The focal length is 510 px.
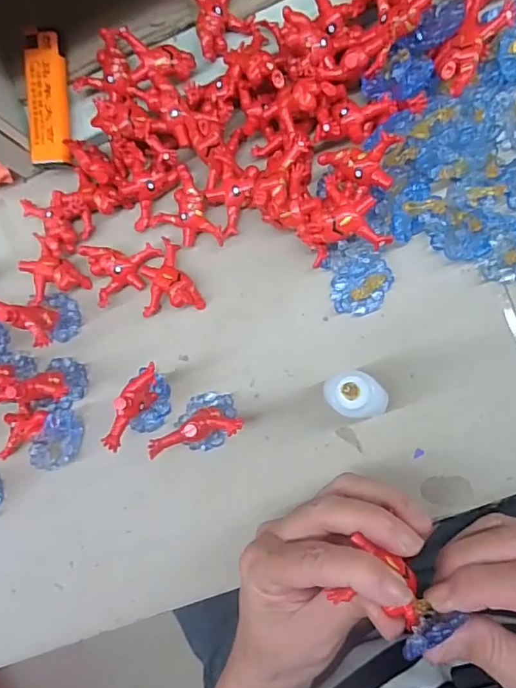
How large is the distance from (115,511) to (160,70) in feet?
0.870

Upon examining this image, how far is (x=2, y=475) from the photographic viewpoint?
0.339 m

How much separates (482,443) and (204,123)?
0.798 feet

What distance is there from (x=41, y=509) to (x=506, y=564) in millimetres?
277

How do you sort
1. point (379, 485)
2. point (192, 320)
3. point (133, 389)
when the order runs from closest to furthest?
point (379, 485)
point (133, 389)
point (192, 320)

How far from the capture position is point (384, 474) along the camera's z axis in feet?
0.947

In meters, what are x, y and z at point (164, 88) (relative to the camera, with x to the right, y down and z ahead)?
(-0.054, -0.147, 0.308)

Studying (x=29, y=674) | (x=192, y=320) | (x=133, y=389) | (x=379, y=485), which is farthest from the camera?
(x=29, y=674)

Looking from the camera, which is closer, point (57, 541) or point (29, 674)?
point (57, 541)

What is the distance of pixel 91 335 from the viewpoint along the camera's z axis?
1.106ft

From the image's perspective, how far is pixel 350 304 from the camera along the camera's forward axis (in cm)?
29.9

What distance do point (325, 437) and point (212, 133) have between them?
0.618 ft

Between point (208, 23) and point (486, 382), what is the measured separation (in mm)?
263

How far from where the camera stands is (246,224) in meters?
0.322

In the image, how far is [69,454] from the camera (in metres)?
0.324

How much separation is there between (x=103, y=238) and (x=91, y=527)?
183 mm

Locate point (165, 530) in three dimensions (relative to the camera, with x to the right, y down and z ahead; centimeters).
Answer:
(-5.6, 11.4, 31.2)

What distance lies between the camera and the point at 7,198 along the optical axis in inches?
14.22

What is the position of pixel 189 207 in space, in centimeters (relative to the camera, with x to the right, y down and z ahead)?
(-4.1, -8.2, 31.6)

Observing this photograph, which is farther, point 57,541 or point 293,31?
point 57,541

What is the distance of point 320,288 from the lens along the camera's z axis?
1.005 feet

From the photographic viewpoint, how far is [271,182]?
0.944 feet

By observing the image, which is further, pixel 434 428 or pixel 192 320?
pixel 192 320
